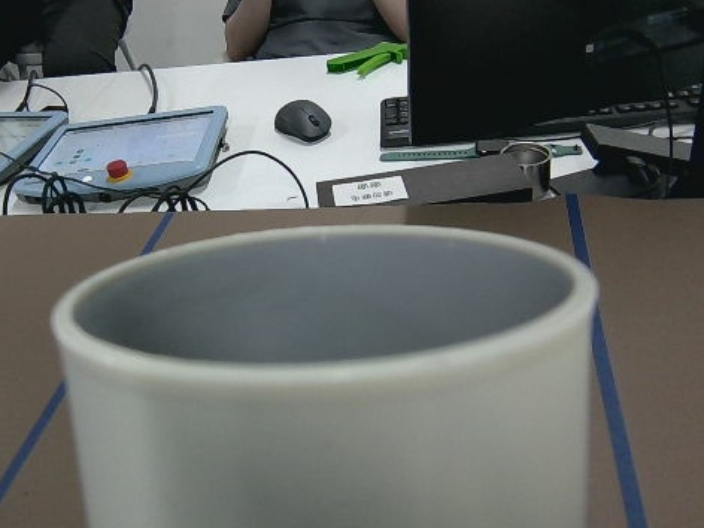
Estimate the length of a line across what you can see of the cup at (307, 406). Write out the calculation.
True span ≈ 8.3 cm
Edge pixels: (72, 406), (588, 406)
Apparent span = 588 − 72 = 516 px
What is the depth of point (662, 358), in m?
0.47
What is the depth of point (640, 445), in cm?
41.9
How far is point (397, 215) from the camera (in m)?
0.66
